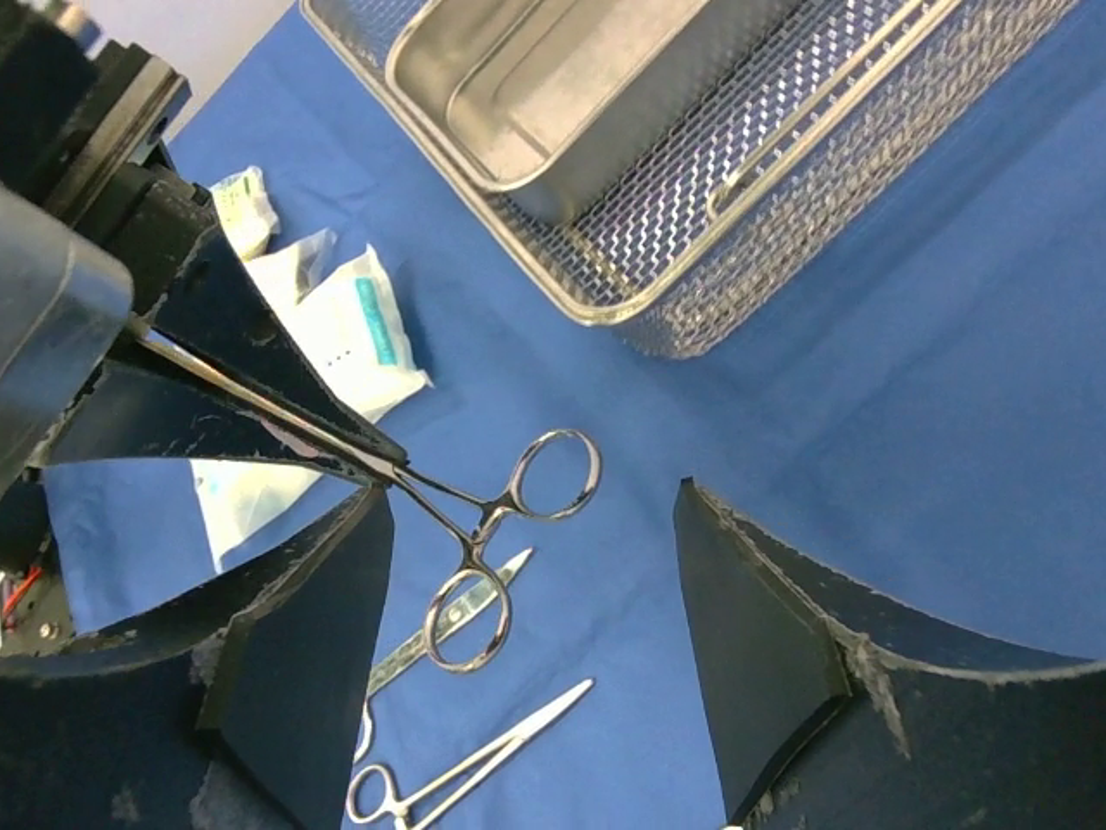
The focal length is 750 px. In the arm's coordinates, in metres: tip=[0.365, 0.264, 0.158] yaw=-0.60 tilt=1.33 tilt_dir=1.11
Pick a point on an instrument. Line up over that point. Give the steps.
Instrument: pixel (498, 751)
Where the gripper would land: (531, 501)
Error right in the picture ~ -0.099 m
Error up in the picture ~ -0.050 m
Picture right, in the arm's axes = (cos(yaw), sin(yaw)) = (cos(-0.60), sin(-0.60)) = (0.825, -0.565)
Picture up, in the arm's axes = (-sin(yaw), cos(yaw)) = (0.565, 0.825)
Move = error right * picture right + error up * picture up = -0.099 * (0.825, -0.565) + (-0.050) * (0.565, 0.825) = (-0.110, 0.015) m
New position = tip + move = (0.365, 0.264) + (-0.110, 0.015) = (0.255, 0.279) m
Distance to move = sqrt((-0.110)**2 + 0.015**2) = 0.111 m
Lined up already (within 0.02 m)? 0.111 >= 0.02, so no
